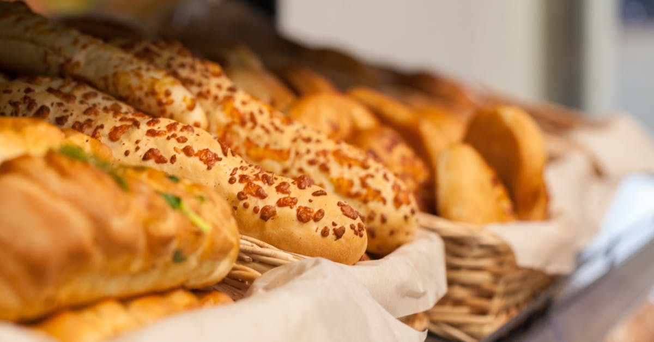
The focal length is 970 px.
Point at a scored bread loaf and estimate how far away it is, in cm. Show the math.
Location: (292, 146)
Edge pixels: (133, 41), (415, 230)
Span in pixels = sqrt((415 - 133)^2 + (230 - 41)^2) = 339 px
Real span: about 25.8 cm
Depth = focal length * real span / span in pixels = 970 * 25.8 / 339 = 73.8 cm
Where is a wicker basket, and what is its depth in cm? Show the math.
Location: (478, 282)
Edge pixels: (461, 222), (491, 331)
Span in pixels = sqrt((491 - 461)^2 + (331 - 222)^2) = 113 px
Real span: about 9.7 cm
Depth = focal length * real span / span in pixels = 970 * 9.7 / 113 = 83.3 cm
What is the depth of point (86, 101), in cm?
66.1
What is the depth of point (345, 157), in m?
0.739
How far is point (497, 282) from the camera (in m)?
0.832
